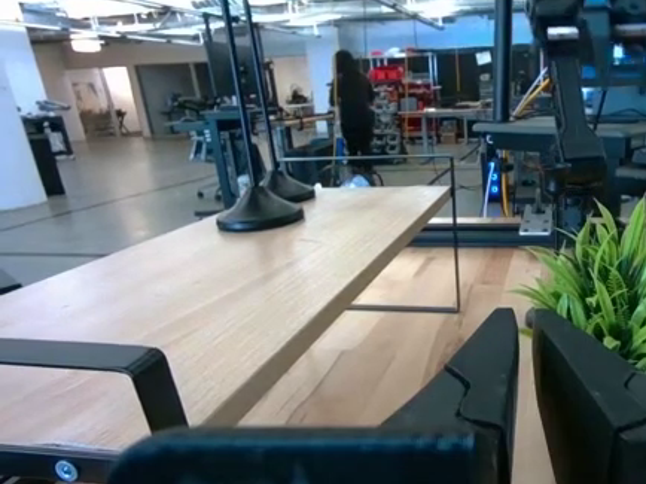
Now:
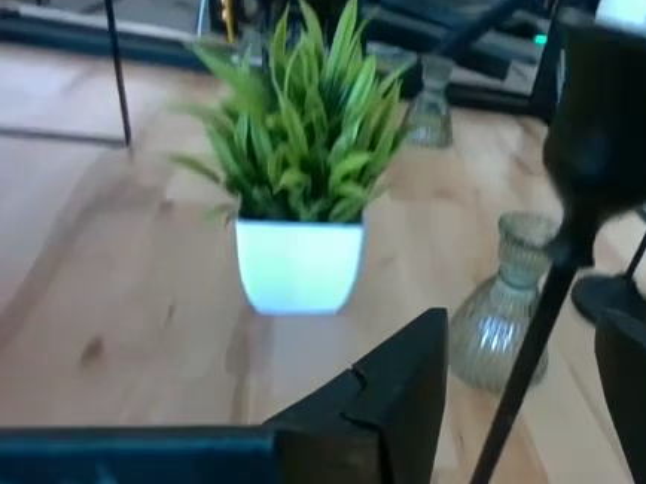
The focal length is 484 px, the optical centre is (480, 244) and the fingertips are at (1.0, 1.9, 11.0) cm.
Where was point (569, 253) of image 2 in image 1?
out of view
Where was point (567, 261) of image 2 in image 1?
out of view
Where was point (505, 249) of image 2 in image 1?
out of view
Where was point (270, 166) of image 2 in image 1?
[585, 332]
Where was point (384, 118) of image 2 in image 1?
out of view
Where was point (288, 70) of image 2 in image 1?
[596, 261]
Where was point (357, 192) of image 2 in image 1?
out of view
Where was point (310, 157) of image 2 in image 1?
[616, 323]
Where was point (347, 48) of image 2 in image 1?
[637, 235]
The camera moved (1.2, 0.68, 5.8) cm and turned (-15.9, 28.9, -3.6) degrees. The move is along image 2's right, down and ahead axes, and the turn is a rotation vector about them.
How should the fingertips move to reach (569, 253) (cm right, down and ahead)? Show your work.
In image 1: out of view, so can't triangulate
Depth by eye ≈ 9.4 cm
Right of the camera = (x − centre x) × depth ÷ focal length = (569 − 480) × 9.4 ÷ 484 = 1.7 cm
Down from the camera = (y − centre y) × depth ÷ focal length = (253 − 244) × 9.4 ÷ 484 = 0.2 cm
Offset = (right, down, depth) − fingertips = (1.7, 0.2, 9.4) − (1.0, 1.9, 11.0) = (0.7, -1.7, -1.6) cm
Between the fingers? no
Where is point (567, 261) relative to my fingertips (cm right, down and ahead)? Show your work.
In image 1: out of view, so can't triangulate
Depth by eye ≈ 9.5 cm
Right of the camera = (x − centre x) × depth ÷ focal length = (567 − 480) × 9.5 ÷ 484 = 1.7 cm
Down from the camera = (y − centre y) × depth ÷ focal length = (261 − 244) × 9.5 ÷ 484 = 0.3 cm
Offset = (right, down, depth) − fingertips = (1.7, 0.3, 9.5) − (1.0, 1.9, 11.0) = (0.7, -1.6, -1.5) cm
Between the fingers? no
